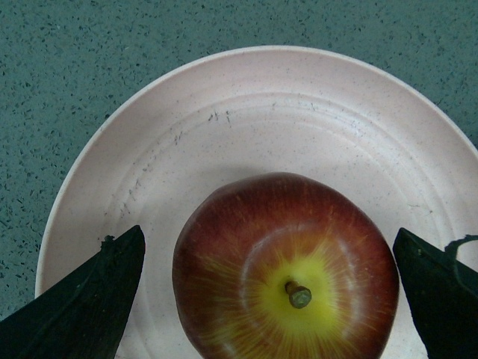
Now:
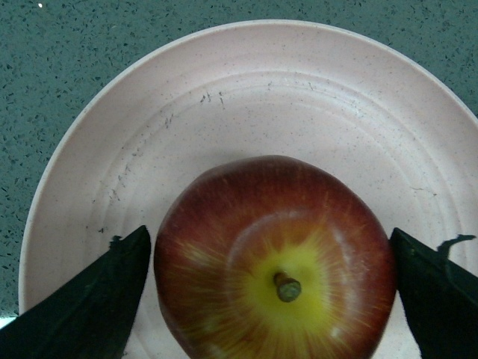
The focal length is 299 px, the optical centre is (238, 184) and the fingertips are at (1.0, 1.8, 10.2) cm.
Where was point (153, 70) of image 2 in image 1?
[165, 91]
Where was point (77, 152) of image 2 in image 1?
[92, 167]
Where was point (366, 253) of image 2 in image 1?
[369, 262]
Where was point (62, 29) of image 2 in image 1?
[78, 50]
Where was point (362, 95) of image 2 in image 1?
[362, 116]
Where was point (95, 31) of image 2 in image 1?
[109, 52]
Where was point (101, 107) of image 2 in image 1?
[115, 125]
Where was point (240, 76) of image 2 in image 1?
[246, 97]
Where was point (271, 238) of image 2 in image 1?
[282, 250]
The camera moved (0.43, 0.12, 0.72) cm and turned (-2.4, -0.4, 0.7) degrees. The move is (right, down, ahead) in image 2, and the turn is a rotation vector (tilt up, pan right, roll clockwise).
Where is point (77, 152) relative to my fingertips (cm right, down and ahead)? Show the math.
Match in image 1: (92, 167)
Lens distortion: small
Without the rotation = (92, 167) rotated by (2.4, 0.4, -0.7) degrees = (94, 156)
Parallax in x = 94 - 77 = 17 px
Pixels from centre = 94 - 238 = -144 px
Depth = (focal length * move right - pixels from centre * move ahead) / parallax = (299 * 0.43 - (-144) * 0.72) / 17 = (128.57 - (-103.68)) / 17 = 232.25 / 17 = 13.7 cm
Right of the camera = (x - centre x) * depth / focal length = (77 - 238) * 13.7 / 299 = -7.4 cm
Down from the camera = (y - centre y) * depth / focal length = (152 - 184) * 13.7 / 299 = -1.5 cm
Offset = (right, down, depth) - fingertips = (-7.4, -1.5, 13.7) - (1.0, 1.8, 10.2) = (-8.4, -3.3, 3.5) cm
If I closed now, would that point be between the fingertips? no
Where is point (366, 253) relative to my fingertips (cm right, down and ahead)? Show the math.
Match in image 1: (369, 262)
Lens distortion: small
Without the rotation = (369, 262) rotated by (2.4, 0.4, -0.7) degrees = (371, 247)
Parallax in y = 247 - 253 = -6 px, too small to triangulate
Depth ≈ 8.2 cm
Right of the camera = (x - centre x) * depth / focal length = (366 - 238) * 8.2 / 299 = 3.5 cm
Down from the camera = (y - centre y) * depth / focal length = (253 - 184) * 8.2 / 299 = 1.9 cm
Offset = (right, down, depth) - fingertips = (3.5, 1.9, 8.2) - (1.0, 1.8, 10.2) = (2.5, 0.1, -2.0) cm
If I closed now, would that point be between the fingertips? maybe
